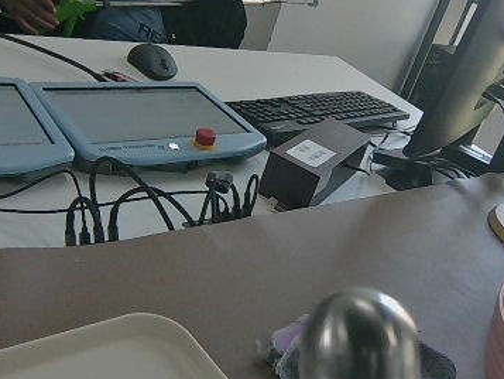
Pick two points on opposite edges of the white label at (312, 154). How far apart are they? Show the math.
Physical size ≈ 5.2 cm
Edges: (295, 146), (327, 161)
Size in pixels = sqrt((327 - 295)^2 + (161 - 146)^2) = 35 px
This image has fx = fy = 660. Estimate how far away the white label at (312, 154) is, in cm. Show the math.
Distance from the camera = focal length * physical size / size in pixels = 660 * 5.2 / 35 = 98.1 cm
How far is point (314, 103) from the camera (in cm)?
127.4
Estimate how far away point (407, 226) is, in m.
0.764
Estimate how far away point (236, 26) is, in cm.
177.3
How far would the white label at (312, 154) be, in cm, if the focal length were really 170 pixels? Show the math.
Distance from the camera = focal length * physical size / size in pixels = 170 * 5.2 / 35 = 25.3 cm
